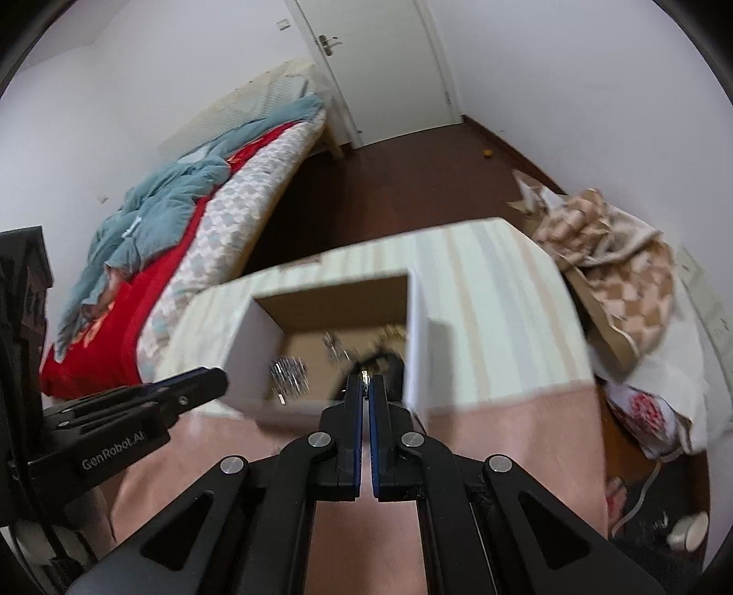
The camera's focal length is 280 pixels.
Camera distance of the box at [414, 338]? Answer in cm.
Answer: 18.6 centimetres
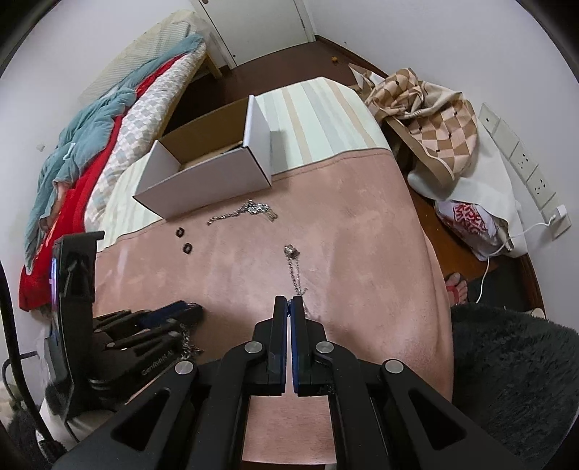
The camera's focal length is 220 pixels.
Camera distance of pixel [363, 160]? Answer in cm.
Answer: 23.7 centimetres
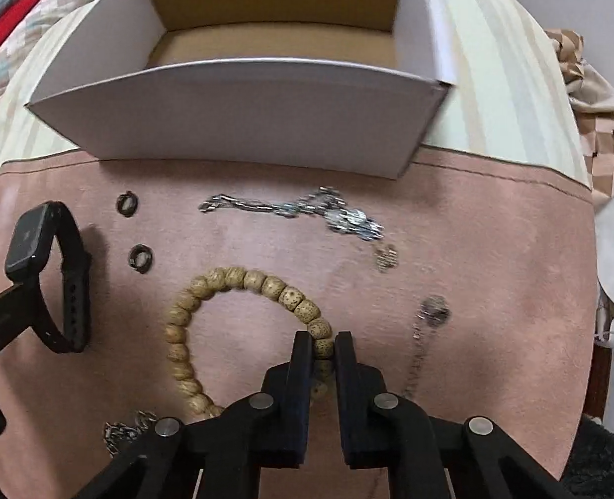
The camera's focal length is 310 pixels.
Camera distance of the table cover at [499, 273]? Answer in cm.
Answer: 12.7 centimetres
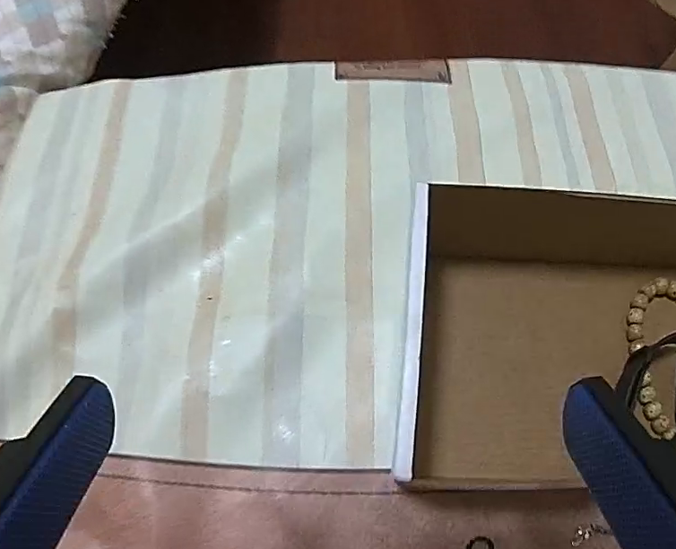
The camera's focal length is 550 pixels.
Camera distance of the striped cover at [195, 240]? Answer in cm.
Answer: 29.2 centimetres
